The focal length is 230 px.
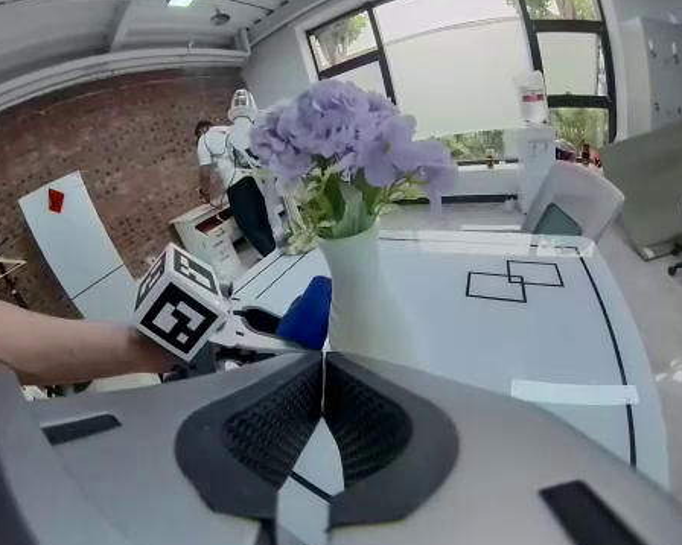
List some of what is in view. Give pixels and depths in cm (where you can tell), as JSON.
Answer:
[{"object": "person", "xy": [227, 188]}, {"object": "white flower pot", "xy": [360, 296], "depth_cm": 20.9}]

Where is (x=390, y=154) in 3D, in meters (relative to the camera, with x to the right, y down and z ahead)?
(0.031, -0.071, 0.127)

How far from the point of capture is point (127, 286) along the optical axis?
5.051ft

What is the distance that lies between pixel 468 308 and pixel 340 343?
231 millimetres

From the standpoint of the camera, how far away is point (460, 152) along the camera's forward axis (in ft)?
7.89

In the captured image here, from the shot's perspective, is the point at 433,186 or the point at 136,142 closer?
the point at 433,186

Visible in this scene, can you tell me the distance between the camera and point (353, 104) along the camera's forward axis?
0.09 meters

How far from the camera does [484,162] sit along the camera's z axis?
89.78 inches

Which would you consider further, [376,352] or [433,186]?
[376,352]

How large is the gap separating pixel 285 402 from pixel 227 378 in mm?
24

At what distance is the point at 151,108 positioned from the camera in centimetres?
183.2

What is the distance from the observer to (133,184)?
6.251ft

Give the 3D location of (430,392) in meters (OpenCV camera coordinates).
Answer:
(0.031, 0.042, 0.075)

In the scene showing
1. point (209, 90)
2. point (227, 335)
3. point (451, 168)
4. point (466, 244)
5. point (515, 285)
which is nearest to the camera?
point (451, 168)

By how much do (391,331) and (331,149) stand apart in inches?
7.22

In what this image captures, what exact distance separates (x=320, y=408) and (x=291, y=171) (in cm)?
12.4

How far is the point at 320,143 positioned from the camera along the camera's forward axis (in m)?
0.10

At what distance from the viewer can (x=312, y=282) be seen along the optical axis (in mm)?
280
